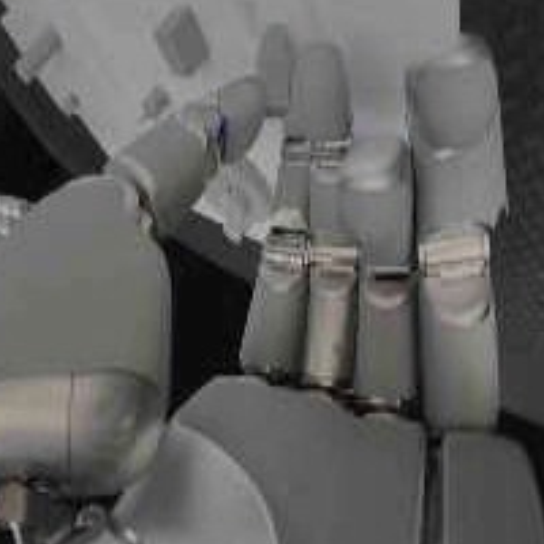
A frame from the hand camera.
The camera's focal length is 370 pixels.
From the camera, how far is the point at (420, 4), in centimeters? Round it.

10 centimeters

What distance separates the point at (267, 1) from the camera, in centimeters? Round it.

12 centimeters

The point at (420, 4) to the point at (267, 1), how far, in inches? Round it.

2 inches

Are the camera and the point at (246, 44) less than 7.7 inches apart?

Yes

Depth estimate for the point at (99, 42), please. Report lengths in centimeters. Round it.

20 centimeters

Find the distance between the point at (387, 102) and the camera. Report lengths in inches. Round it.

5 inches

